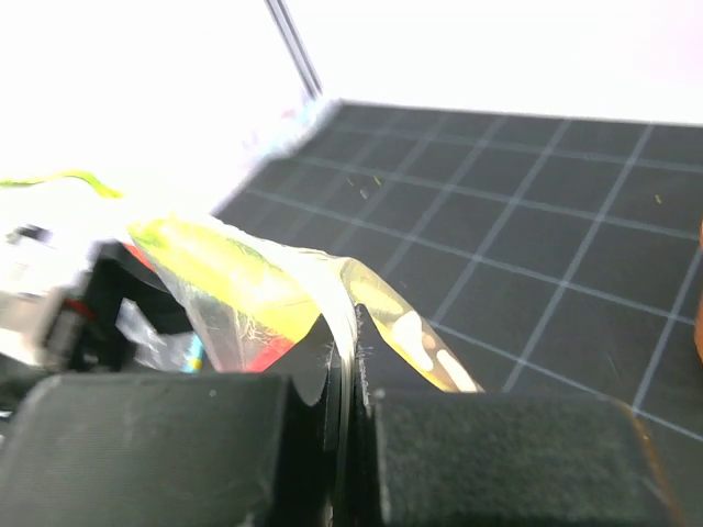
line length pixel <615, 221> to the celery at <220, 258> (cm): 50
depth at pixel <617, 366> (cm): 41
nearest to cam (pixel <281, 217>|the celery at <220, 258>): celery at <220, 258>
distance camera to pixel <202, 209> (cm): 88
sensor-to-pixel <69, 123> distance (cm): 68
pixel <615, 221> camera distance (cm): 51
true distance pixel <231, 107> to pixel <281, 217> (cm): 26
